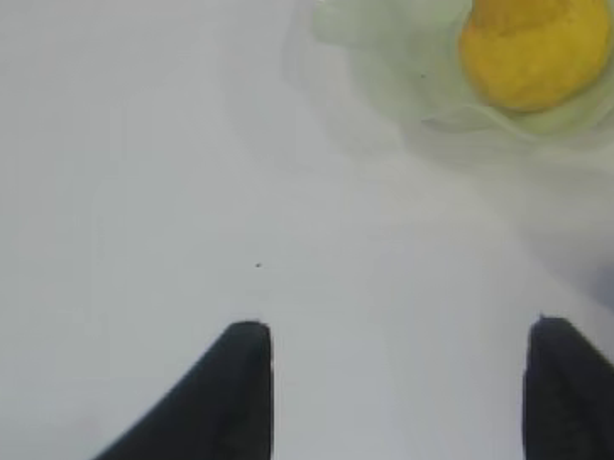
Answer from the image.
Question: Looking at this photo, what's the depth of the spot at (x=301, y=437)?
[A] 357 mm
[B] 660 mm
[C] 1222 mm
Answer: [A]

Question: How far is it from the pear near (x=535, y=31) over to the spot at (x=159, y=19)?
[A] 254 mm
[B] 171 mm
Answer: [A]

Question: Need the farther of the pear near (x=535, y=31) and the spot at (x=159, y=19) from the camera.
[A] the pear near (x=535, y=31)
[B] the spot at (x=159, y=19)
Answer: [B]

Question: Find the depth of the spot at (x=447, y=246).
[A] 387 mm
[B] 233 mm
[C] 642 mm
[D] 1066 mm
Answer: [A]

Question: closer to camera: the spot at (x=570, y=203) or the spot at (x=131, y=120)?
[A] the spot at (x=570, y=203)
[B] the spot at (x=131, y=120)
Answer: [A]

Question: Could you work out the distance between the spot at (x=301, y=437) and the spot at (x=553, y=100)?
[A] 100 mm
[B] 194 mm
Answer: [B]

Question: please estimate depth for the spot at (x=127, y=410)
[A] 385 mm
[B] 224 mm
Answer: [A]

